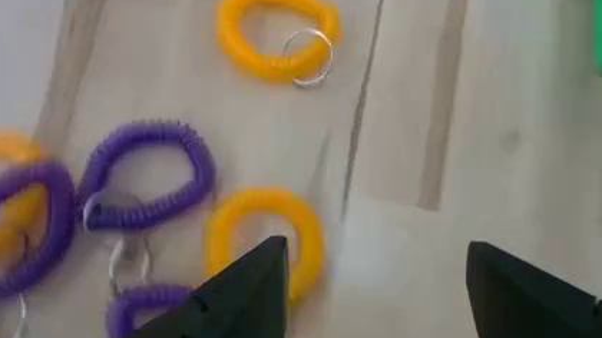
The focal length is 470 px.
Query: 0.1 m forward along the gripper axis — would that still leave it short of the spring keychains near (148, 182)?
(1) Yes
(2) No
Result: (2) No
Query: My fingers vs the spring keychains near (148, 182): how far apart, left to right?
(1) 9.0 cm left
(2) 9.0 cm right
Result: (1) 9.0 cm left
